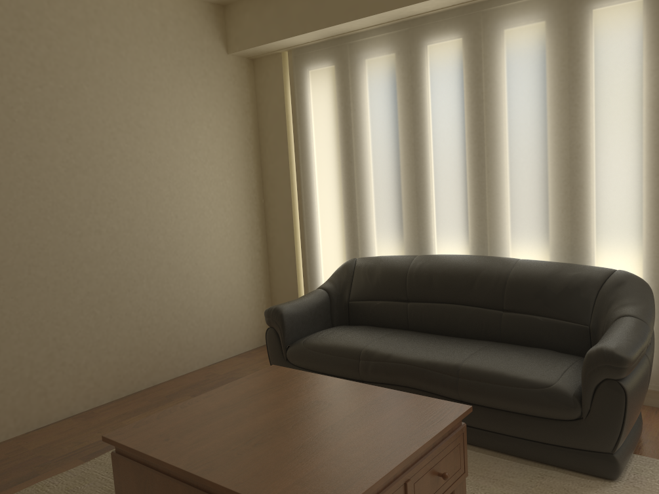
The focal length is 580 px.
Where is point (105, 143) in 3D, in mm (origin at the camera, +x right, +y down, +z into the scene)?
(-1583, -734, 4101)

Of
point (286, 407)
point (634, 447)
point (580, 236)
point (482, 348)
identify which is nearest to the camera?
point (286, 407)

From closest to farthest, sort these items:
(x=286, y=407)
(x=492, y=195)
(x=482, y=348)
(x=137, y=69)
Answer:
(x=286, y=407)
(x=482, y=348)
(x=492, y=195)
(x=137, y=69)

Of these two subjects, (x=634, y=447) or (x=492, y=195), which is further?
(x=492, y=195)

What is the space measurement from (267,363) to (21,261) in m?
2.05

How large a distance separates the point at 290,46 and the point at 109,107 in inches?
62.0

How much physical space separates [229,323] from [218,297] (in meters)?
0.28

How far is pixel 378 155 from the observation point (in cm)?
449

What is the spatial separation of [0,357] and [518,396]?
3.05m

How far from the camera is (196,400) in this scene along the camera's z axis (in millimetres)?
2778

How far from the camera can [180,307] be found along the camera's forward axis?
465 cm

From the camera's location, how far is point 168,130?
4.51 meters

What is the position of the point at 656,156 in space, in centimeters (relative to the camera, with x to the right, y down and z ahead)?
(187, -52, 333)

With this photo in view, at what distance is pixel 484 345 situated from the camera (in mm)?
3417

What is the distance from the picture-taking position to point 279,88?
16.6 feet

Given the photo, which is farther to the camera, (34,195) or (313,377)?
(34,195)

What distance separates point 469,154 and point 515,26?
0.86 meters

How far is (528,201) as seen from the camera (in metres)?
3.82

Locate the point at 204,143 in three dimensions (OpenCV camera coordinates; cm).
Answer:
(-103, -85, 480)

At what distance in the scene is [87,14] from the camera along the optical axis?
3.97 meters

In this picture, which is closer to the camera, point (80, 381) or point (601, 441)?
point (601, 441)

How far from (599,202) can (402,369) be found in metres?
1.58

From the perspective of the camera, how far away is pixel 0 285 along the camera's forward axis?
3.58 m
